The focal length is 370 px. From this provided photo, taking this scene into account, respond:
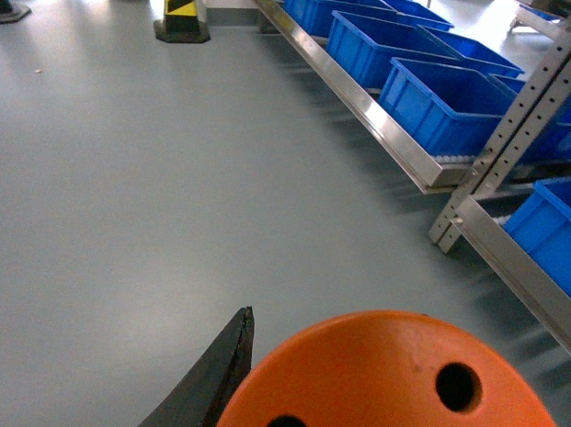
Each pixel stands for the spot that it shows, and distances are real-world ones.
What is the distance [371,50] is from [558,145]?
82.7 cm

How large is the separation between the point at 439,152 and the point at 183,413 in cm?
127.7

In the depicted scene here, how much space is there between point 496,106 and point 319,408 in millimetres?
1676

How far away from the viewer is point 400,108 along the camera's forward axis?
1286 mm

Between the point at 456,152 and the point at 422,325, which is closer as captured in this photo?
the point at 422,325

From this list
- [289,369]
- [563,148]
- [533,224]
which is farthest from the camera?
[563,148]

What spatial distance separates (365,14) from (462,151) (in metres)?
0.957

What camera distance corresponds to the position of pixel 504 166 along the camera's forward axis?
1.071 metres

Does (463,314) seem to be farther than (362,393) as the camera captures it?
Yes

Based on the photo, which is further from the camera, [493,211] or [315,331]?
[493,211]

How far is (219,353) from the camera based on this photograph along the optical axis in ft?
0.267

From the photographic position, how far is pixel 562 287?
866 mm

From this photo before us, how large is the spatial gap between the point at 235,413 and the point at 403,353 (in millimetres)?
35

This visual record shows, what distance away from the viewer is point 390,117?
4.199ft

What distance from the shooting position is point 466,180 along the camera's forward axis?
46.76 inches

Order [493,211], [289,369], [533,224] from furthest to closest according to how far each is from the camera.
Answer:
1. [493,211]
2. [533,224]
3. [289,369]

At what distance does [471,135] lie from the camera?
118.6 centimetres

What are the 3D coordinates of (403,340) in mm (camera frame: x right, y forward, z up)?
(24, 75, -26)

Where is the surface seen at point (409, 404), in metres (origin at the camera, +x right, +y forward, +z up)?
(0.024, 0.070, -0.037)

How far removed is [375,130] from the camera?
1.353 meters

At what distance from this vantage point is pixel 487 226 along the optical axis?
3.294ft

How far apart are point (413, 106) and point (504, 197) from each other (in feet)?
1.353

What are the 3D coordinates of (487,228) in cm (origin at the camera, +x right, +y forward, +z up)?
(56.3, 100.5, -4.1)
